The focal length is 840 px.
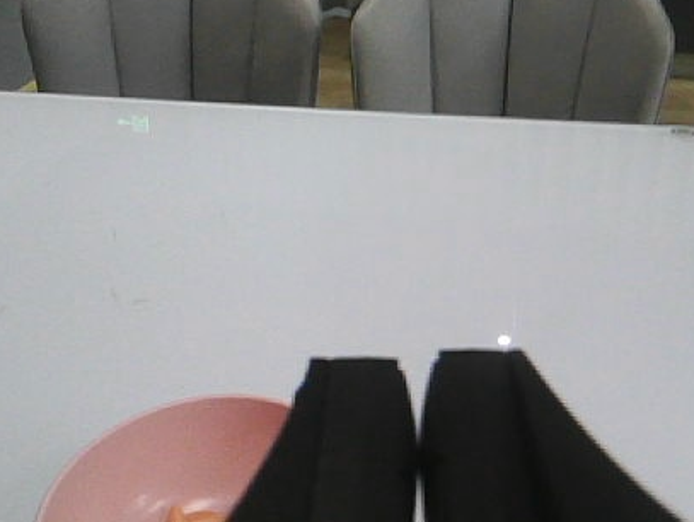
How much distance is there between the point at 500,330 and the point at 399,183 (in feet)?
0.764

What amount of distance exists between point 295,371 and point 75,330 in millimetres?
155

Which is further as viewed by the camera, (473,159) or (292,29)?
(292,29)

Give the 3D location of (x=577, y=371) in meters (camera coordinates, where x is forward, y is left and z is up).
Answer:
(0.527, -0.144, -0.069)

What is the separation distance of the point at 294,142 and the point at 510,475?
0.770 meters

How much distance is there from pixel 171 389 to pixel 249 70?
939 millimetres

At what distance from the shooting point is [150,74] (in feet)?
4.686

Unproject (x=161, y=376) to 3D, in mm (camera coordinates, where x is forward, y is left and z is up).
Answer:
(534, 113, -70)

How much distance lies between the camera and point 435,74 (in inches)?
51.41

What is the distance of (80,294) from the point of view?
61.5 cm

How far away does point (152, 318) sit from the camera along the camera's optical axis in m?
0.586

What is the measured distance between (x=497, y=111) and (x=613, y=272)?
2.476 ft

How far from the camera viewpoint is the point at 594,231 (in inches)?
26.74

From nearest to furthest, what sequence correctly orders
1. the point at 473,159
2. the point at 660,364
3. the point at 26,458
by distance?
the point at 26,458
the point at 660,364
the point at 473,159

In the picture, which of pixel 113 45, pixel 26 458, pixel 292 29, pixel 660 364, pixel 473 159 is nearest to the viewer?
pixel 26 458

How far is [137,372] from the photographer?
0.537 m

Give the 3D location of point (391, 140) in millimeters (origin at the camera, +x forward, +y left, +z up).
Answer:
(845, -45, 122)

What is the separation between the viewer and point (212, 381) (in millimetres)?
528

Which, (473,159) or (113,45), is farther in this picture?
(113,45)

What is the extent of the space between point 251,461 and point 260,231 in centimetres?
28.7

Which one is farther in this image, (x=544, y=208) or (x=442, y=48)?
(x=442, y=48)

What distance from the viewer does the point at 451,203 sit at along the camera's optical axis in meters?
0.725

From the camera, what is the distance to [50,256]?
66.1 centimetres
